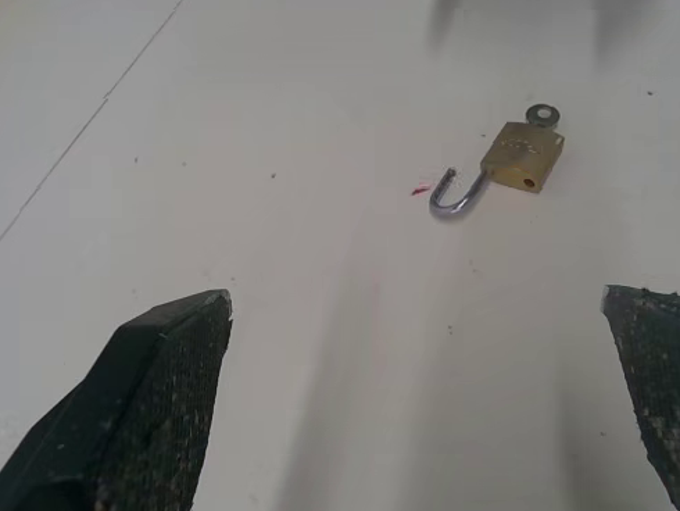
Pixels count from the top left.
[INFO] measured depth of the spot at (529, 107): 8.2 inches
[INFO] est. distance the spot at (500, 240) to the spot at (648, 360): 3.9 inches
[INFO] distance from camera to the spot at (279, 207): 8.9 inches
